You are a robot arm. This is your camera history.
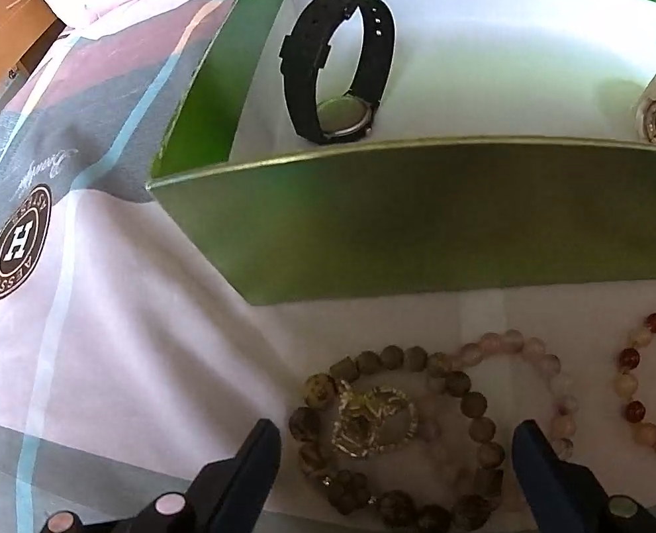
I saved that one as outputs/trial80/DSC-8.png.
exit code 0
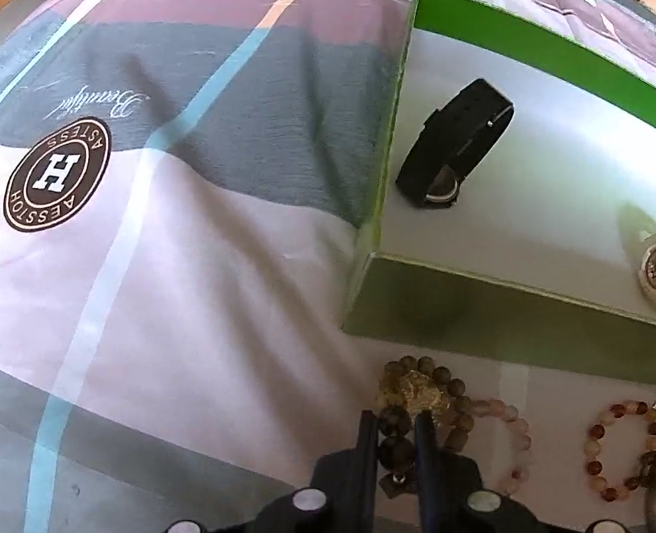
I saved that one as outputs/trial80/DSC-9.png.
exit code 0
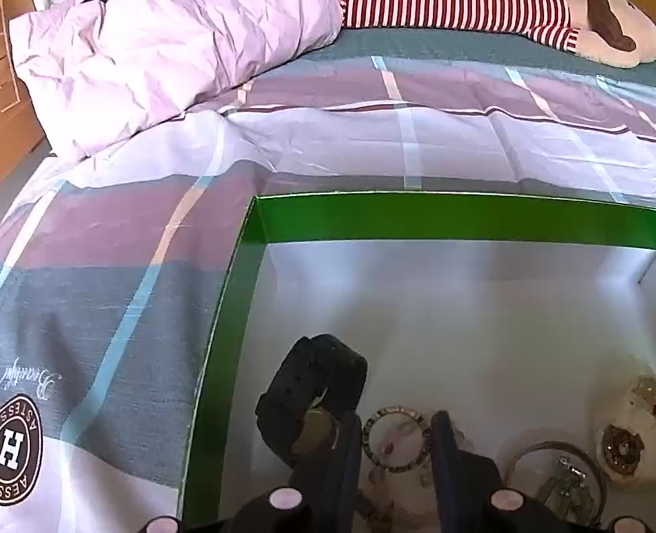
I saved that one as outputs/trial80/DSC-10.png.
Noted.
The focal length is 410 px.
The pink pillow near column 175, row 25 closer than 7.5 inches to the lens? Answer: No.
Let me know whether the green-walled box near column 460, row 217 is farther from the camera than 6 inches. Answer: Yes.
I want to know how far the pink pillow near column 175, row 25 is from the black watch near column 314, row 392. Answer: 21 inches.
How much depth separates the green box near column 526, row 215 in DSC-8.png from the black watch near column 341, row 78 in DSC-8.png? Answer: 5 inches.
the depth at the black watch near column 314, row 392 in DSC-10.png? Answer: 6 inches.
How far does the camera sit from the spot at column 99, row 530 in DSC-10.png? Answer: 6 inches.
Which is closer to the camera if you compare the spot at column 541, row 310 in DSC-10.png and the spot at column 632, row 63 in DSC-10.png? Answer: The spot at column 541, row 310 in DSC-10.png.
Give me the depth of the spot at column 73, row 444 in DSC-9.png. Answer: 6 inches.
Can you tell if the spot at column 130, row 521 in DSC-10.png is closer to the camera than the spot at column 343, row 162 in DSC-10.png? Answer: Yes.
